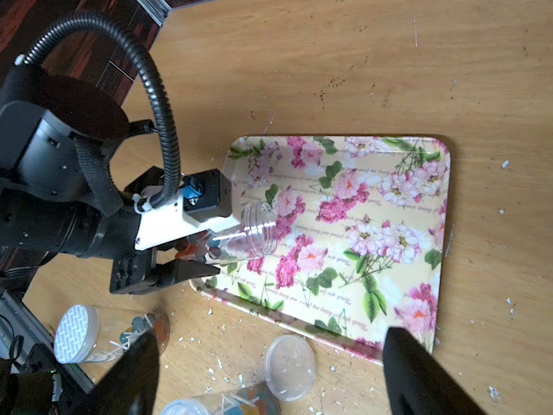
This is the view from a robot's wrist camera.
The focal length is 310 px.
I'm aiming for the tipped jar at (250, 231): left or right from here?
left

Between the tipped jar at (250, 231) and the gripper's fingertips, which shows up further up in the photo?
the tipped jar at (250, 231)

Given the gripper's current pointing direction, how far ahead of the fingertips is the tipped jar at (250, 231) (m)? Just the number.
0.161

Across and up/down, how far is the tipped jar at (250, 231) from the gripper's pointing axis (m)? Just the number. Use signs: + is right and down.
(-0.015, 0.081)

